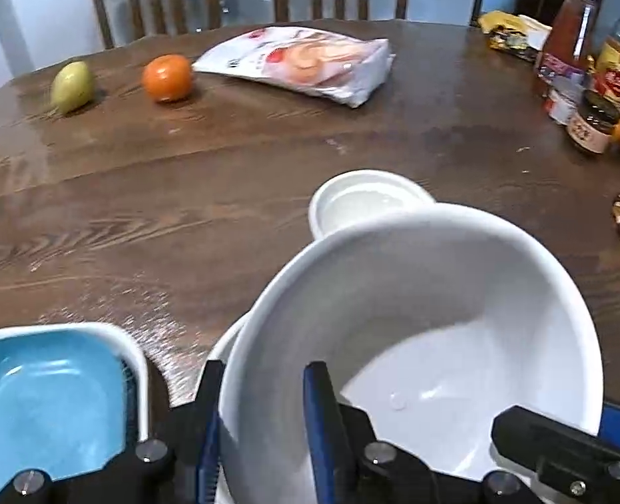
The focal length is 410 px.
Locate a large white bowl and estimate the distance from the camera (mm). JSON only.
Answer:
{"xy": [411, 329], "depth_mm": 144}

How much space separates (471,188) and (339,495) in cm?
34.7

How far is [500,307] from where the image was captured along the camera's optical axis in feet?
0.431

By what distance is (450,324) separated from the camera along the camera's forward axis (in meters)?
0.143

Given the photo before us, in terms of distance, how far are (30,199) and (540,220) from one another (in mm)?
495

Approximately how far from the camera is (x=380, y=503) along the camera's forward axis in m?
0.068

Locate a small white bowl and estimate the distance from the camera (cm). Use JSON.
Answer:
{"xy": [367, 199], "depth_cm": 27.7}

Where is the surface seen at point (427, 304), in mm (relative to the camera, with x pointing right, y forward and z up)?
(42, 141, -18)

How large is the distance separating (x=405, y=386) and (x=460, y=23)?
69.19 inches

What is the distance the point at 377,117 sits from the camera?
0.427m

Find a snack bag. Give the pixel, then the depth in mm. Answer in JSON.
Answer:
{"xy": [304, 62], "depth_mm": 408}

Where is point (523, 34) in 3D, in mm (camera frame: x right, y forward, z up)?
(366, 552, 367)

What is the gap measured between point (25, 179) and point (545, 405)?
1.532 feet

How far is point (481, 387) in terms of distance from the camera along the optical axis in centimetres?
13.6

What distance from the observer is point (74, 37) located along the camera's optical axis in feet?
3.728

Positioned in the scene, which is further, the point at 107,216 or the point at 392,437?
the point at 107,216

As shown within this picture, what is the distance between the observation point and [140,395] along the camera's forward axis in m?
0.208

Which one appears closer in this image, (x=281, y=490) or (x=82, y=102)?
(x=281, y=490)

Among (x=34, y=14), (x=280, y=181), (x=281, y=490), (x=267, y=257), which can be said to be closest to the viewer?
(x=281, y=490)

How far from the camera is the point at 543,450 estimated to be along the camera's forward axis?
0.097 metres

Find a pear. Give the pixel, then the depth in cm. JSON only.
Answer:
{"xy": [70, 86], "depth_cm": 39.6}

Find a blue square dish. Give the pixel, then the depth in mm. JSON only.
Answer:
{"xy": [37, 408], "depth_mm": 202}
